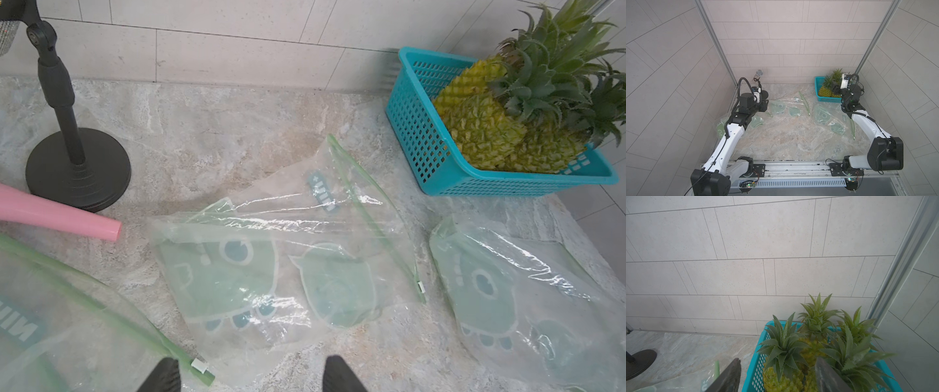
The depth of the surface at (550, 260) exceeds that of the black stand at (78, 173) by 0.293 m.
Seen from the camera, the pink toy microphone at (27, 210) lies at a depth of 0.264 m.
Between the surface at (117, 178) and the surface at (309, 123), the lens is nearest to the surface at (117, 178).
The straight-line distance between the surface at (309, 123) and the surface at (21, 92) is 0.419 m.
The actual distance between the pink toy microphone at (27, 210) and the teal basket at (415, 112) is close to 0.547 m.
The camera is separated from the teal basket at (415, 112) by 0.551 m.
The estimated depth of the surface at (21, 92) from the camera is 0.342 m.
The picture puts the surface at (406, 279) at a depth of 0.463 m.
